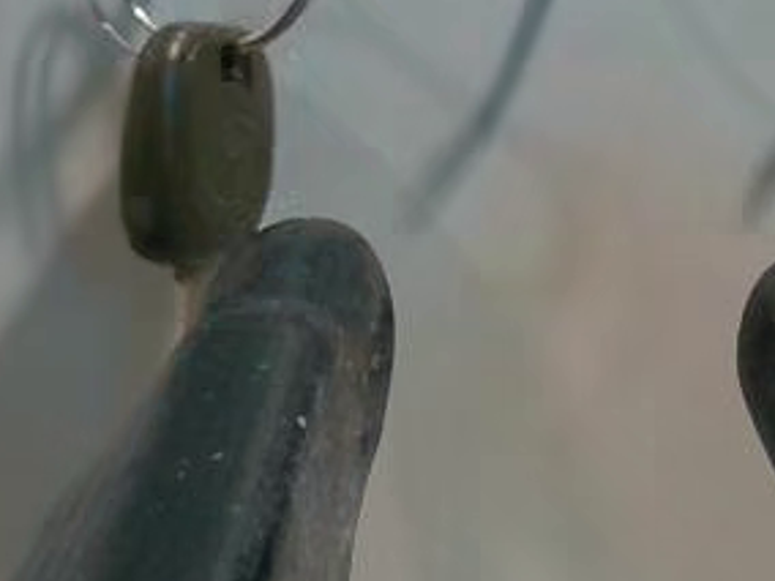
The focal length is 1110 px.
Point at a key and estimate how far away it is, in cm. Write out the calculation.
Position in the image: (197, 129)
Endpoints: (196, 25), (196, 263)
Size in pixels = 263 - 25 = 238 px
Real size ~ 3.1 cm
Depth = focal length * real size / size in pixels = 1110 * 3.1 / 238 = 14.5 cm
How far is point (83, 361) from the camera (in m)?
0.16
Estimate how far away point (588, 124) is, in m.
0.18
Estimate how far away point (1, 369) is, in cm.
15.7
